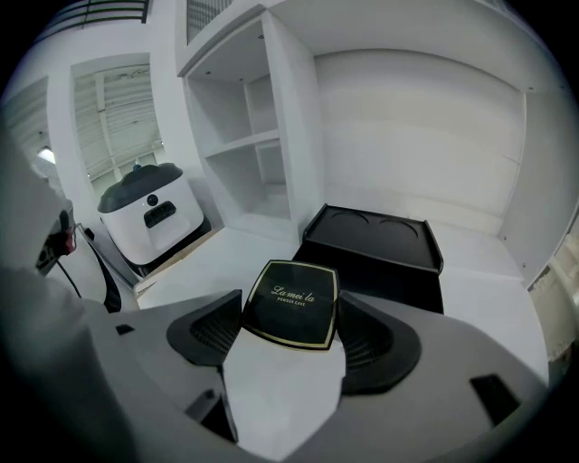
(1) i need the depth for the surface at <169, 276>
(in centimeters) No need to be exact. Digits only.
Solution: 29
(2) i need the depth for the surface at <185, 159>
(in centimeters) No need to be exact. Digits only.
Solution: 79
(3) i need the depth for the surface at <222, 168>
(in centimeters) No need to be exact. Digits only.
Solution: 38
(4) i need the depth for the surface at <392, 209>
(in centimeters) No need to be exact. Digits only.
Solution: 38
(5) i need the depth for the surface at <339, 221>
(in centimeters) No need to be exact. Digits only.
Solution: 29
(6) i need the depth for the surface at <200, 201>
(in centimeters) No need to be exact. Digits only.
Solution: 96
